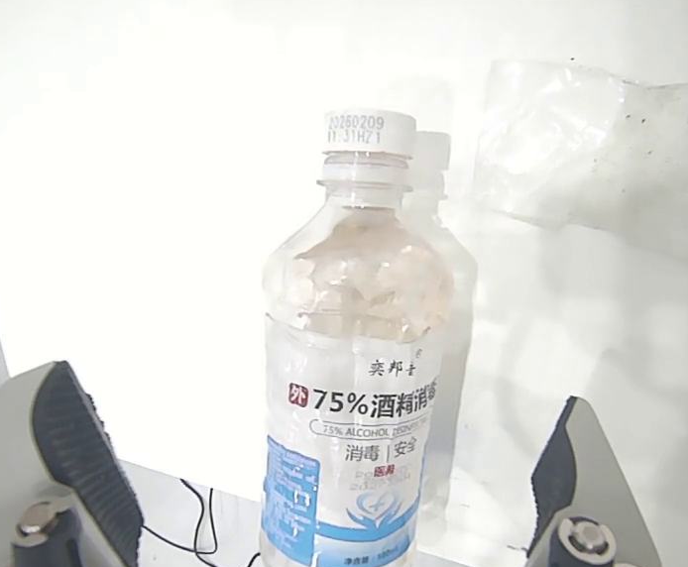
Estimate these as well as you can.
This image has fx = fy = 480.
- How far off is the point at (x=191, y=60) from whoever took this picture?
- 219 mm
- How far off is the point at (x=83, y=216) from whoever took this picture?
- 262 mm
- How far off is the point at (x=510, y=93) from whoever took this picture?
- 173 mm
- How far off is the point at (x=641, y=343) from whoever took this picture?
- 167 mm
